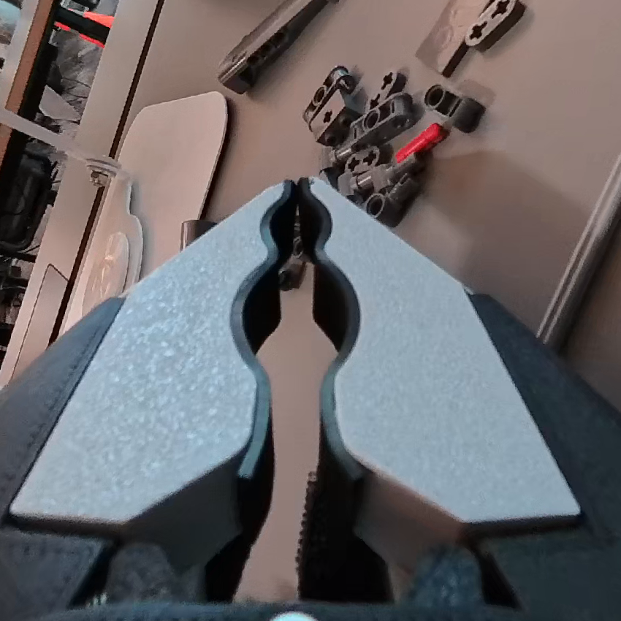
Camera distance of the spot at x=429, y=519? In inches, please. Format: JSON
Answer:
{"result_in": 2.7}
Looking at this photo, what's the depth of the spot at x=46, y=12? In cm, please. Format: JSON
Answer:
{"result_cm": 147.6}
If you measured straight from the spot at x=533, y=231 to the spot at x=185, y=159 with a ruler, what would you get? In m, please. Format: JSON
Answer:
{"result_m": 0.212}
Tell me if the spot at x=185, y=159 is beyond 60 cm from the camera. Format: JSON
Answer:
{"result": false}
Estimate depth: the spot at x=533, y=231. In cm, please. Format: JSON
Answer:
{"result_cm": 12.7}
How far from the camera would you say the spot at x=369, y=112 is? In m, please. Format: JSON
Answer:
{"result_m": 0.170}
